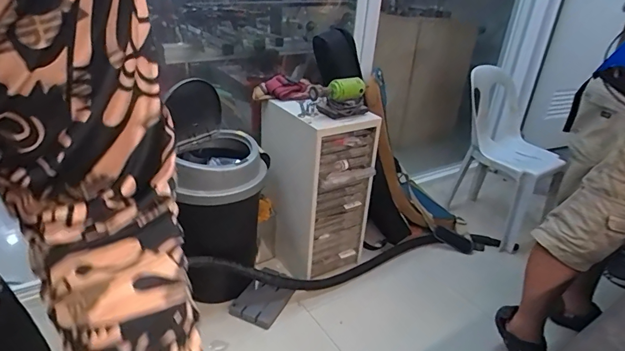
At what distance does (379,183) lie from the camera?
1.90 metres

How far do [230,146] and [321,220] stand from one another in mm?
443

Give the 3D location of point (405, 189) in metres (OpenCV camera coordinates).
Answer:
(0.457, 0.071, 2.020)

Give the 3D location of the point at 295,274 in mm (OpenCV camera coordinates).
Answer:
(-73, 422, 1757)

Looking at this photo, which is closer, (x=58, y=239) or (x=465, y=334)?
(x=58, y=239)

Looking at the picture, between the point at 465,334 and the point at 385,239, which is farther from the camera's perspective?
the point at 385,239

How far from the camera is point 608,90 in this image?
47.72 inches

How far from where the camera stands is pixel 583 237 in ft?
3.93

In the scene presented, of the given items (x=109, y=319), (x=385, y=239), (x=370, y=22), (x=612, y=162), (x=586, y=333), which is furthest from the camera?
(x=385, y=239)

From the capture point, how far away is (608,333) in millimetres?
579

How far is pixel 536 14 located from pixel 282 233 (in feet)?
5.00

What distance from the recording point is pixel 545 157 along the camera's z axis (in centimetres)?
211.9

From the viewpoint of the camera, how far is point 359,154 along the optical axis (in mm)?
1560

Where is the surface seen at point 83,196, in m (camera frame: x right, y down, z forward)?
(-0.153, 0.014, 0.276)

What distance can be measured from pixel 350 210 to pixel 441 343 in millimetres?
609

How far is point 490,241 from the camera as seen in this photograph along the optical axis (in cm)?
210.1

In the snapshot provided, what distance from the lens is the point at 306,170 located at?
1.49 meters

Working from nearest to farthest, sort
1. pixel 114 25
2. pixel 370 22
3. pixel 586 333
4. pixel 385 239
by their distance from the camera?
pixel 114 25 → pixel 586 333 → pixel 370 22 → pixel 385 239

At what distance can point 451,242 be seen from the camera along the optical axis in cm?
203.2

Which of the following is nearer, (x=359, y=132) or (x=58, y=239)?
(x=58, y=239)

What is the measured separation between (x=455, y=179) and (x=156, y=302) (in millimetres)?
2680

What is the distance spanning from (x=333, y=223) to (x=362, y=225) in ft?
0.52

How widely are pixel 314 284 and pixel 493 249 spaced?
97.7 centimetres
